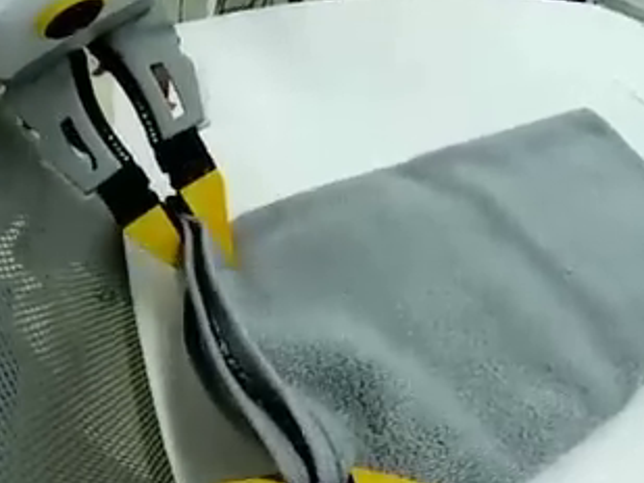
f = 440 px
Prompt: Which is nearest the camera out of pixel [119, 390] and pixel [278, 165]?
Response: Pixel [119, 390]

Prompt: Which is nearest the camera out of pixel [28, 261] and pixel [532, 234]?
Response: Pixel [28, 261]

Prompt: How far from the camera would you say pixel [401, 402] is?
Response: 15.4 cm

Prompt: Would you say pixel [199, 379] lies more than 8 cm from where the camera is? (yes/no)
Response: Yes

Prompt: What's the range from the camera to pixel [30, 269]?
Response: 17.1 cm

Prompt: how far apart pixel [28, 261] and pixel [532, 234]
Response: 25.6 cm

